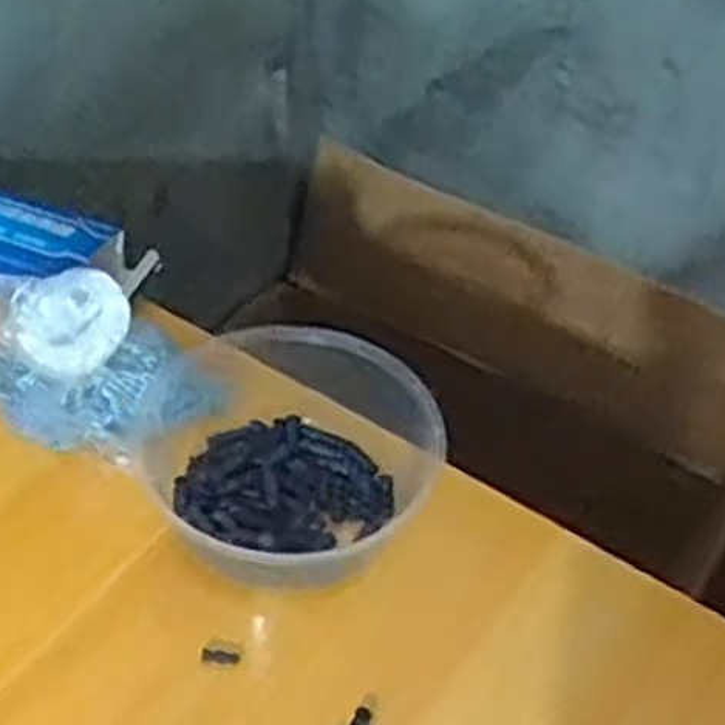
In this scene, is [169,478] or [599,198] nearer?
[169,478]

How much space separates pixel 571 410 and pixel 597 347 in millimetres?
73

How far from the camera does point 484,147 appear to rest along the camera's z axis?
3.187 ft

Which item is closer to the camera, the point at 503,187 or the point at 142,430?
the point at 142,430

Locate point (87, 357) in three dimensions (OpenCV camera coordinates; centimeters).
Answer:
(-13.2, -0.2, 56.9)

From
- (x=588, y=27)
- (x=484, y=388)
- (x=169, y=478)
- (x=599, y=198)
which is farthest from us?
(x=484, y=388)

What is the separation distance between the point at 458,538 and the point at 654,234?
0.443m

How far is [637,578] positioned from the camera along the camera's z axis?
1.880 ft

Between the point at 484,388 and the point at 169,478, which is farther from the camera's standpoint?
the point at 484,388

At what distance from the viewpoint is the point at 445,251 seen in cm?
101.7

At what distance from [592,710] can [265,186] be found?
62.3 cm

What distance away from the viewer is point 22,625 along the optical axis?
0.520 m

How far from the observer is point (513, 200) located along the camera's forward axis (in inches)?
39.46

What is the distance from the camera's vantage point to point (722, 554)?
105.1 centimetres

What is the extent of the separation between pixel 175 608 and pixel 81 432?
0.107m

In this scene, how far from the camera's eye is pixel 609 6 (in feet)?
2.755

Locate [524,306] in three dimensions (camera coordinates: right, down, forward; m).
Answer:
(0.133, -0.045, 1.013)

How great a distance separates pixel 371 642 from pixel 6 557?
174mm

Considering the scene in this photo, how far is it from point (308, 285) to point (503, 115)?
26.4 cm

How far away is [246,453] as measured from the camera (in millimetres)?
598

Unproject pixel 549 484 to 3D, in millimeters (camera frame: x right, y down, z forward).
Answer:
(169, 112, 1101)

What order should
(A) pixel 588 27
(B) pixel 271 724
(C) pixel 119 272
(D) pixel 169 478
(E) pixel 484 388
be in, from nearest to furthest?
1. (B) pixel 271 724
2. (D) pixel 169 478
3. (C) pixel 119 272
4. (A) pixel 588 27
5. (E) pixel 484 388

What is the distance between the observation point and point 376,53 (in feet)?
3.175
